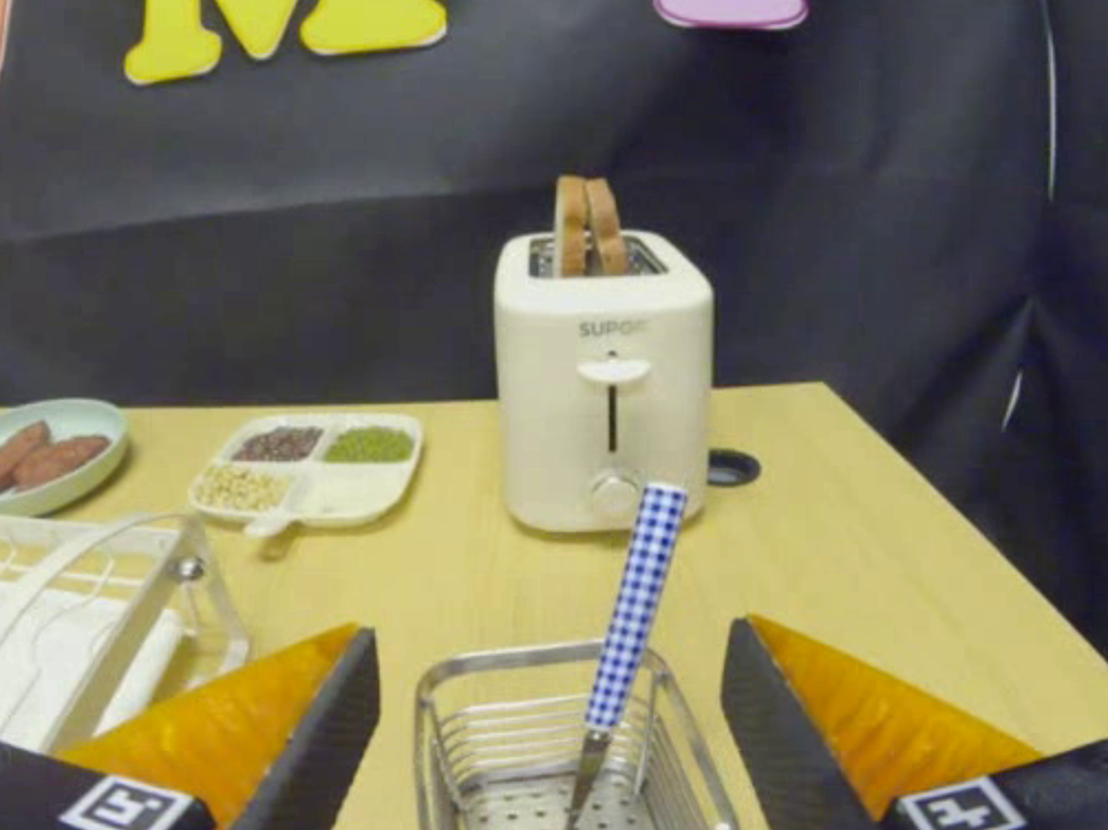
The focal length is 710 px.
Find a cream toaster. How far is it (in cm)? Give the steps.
Position in the image: (603, 336)
Endpoints: (499, 381), (711, 381)
Size in pixels = 711 − 499 = 212 px
Real size ≈ 11.1 cm
Depth = focal length × real size / size in pixels = 710 × 11.1 / 212 = 37.2 cm
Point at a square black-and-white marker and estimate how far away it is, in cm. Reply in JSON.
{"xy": [124, 811], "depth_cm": 5.8}
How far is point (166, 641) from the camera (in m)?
0.296
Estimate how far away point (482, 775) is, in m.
0.229
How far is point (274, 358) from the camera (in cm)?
68.7
